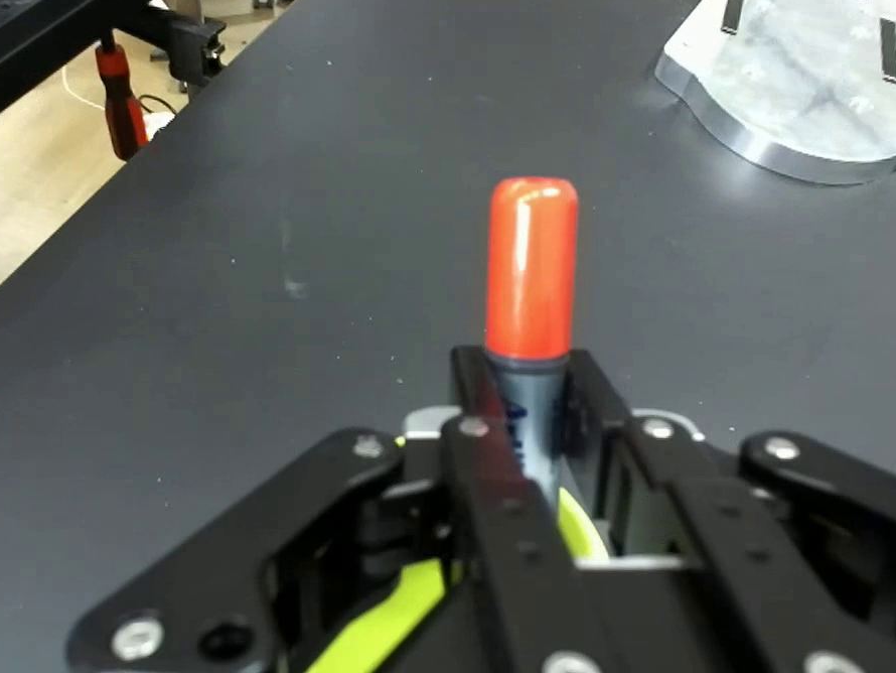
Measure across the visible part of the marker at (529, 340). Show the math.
Actual span: about 1.8 cm
Endpoints: (485, 338), (570, 342)
Span in the image = sqrt((570 - 485)^2 + (342 - 338)^2) = 85 px
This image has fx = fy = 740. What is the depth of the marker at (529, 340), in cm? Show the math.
Distance = focal length * actual span / span in the image = 740 * 1.8 / 85 = 15.7 cm
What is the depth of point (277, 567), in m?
0.09
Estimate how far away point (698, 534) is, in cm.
9.3
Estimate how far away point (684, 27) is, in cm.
51.9
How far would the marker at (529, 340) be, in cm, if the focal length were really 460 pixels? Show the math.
Distance = focal length * actual span / span in the image = 460 * 1.8 / 85 = 9.7 cm
